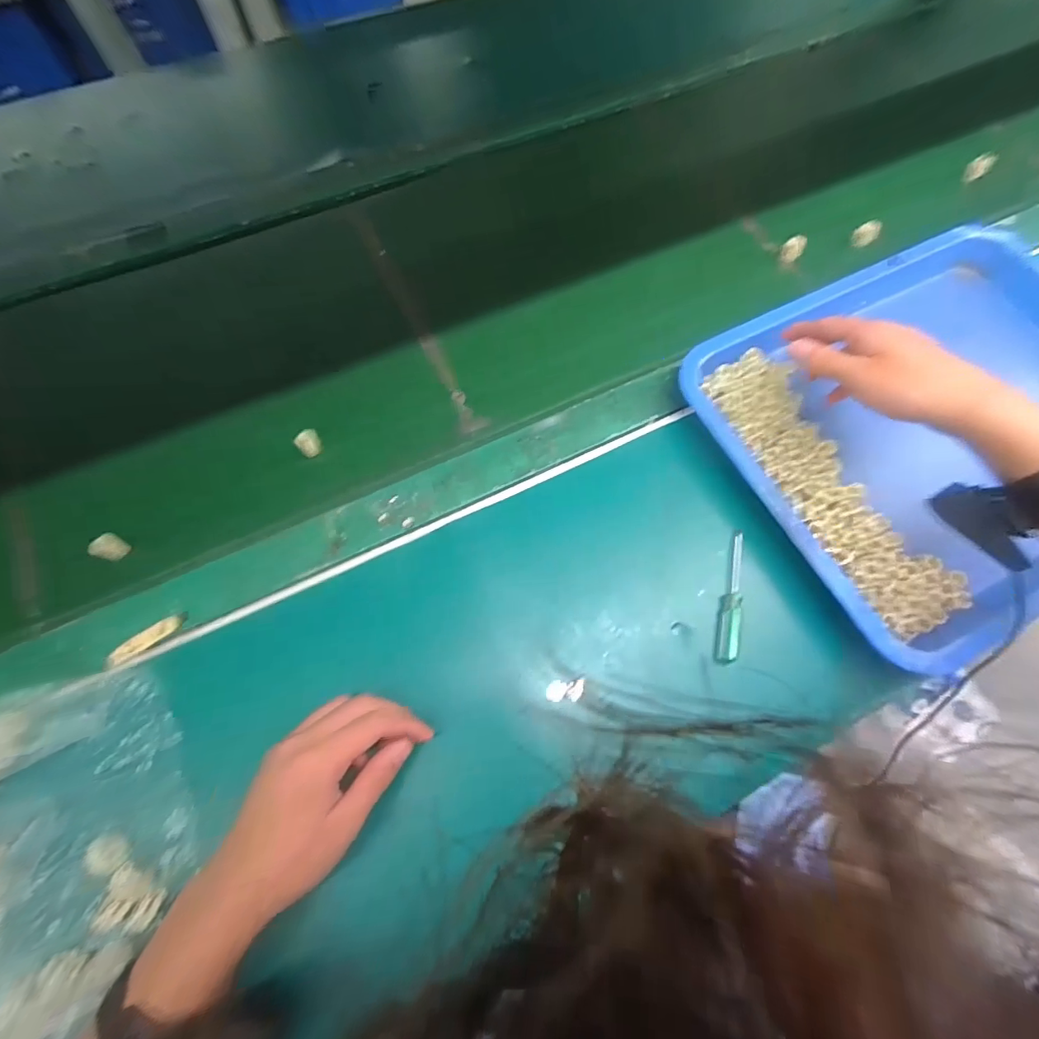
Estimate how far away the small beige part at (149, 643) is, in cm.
41.5
